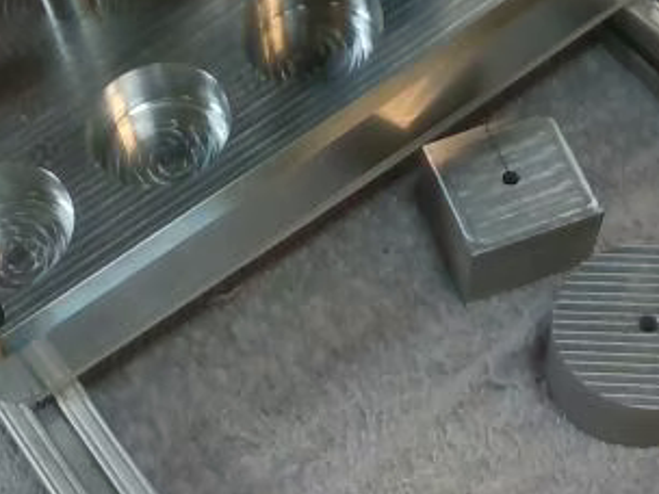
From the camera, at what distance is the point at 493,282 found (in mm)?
389

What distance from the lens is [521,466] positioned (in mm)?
370

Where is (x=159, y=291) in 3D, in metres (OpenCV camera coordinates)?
(-0.047, 0.012, 0.367)

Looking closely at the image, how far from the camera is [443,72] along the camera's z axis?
0.382 meters

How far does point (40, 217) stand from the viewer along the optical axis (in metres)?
0.360

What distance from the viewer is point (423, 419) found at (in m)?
0.380

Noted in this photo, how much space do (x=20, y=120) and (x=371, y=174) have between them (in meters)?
0.103

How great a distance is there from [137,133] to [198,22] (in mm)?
38

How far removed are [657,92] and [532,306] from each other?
84mm

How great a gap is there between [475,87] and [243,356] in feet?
0.342

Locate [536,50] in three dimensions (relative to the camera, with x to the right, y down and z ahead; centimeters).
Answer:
(6.1, -5.7, 40.4)

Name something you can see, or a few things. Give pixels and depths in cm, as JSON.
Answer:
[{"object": "fixture", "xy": [228, 243], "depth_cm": 37.2}]

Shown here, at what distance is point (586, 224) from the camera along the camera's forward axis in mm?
379

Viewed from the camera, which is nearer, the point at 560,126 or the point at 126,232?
the point at 126,232

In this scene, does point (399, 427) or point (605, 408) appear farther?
point (399, 427)

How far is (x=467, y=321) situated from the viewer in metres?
0.394

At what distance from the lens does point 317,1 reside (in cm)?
38.6

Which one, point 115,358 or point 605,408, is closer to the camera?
point 605,408
